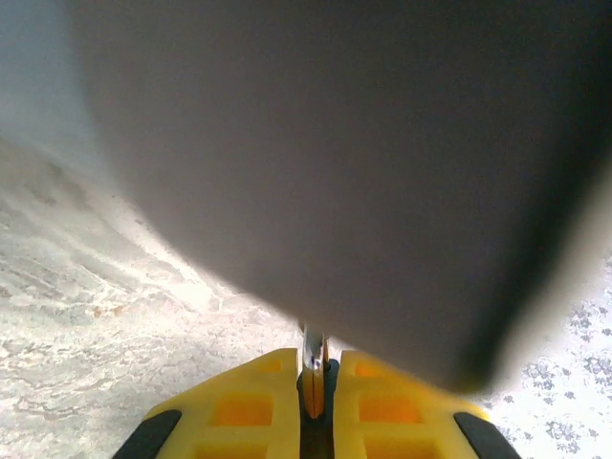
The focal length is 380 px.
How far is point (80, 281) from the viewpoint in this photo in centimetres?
11.3

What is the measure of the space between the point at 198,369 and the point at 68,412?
6.7cm

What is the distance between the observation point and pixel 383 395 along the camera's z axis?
7.0 centimetres

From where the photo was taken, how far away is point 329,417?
6.4cm

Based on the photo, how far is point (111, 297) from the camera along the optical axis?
126 mm

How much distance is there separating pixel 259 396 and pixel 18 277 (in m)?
0.075

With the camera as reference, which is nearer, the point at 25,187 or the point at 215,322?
the point at 25,187

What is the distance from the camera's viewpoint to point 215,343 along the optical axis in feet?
0.648

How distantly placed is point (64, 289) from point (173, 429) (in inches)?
2.96

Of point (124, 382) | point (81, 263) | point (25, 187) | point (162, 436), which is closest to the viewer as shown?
point (162, 436)

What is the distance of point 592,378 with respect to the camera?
0.601 meters

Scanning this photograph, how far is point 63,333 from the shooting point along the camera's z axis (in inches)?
4.63

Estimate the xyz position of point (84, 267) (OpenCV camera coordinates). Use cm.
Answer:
(-6.8, 1.1, 11.1)

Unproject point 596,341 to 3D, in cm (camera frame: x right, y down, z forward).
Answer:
(46.8, 18.3, 60.7)

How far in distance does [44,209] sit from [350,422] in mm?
89

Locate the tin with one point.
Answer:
(335, 172)

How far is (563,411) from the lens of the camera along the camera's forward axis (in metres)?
0.611

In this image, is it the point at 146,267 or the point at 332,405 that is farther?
the point at 146,267
